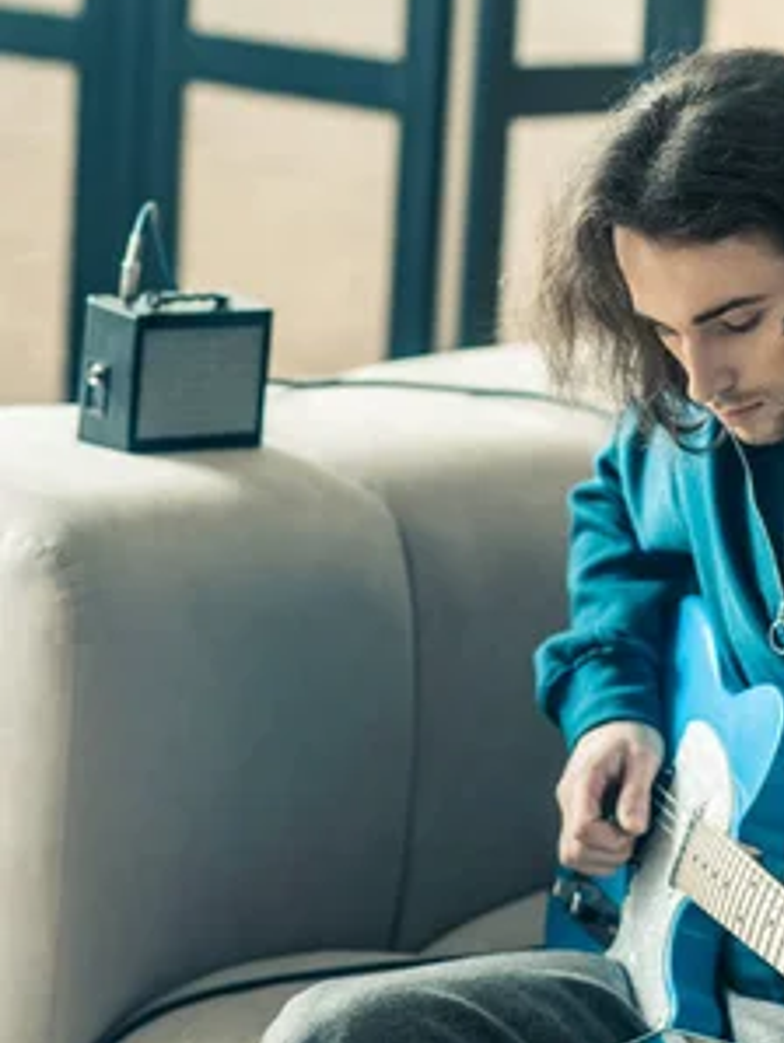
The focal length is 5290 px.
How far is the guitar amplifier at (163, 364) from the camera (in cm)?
467.1
